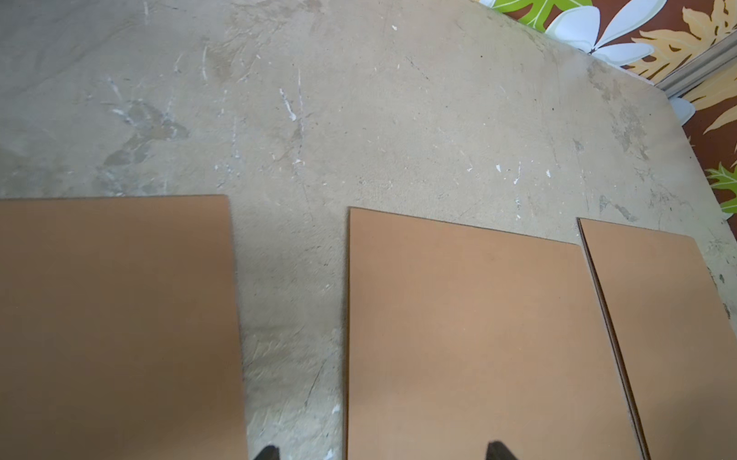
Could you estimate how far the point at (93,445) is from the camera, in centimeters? 13.1 cm.
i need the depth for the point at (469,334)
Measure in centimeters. 20.7 cm.
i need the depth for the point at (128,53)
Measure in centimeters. 18.6 cm.
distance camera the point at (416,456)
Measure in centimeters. 17.2 cm.
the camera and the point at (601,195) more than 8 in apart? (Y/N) Y.
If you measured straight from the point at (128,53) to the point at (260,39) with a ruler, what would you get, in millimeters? 79 mm.
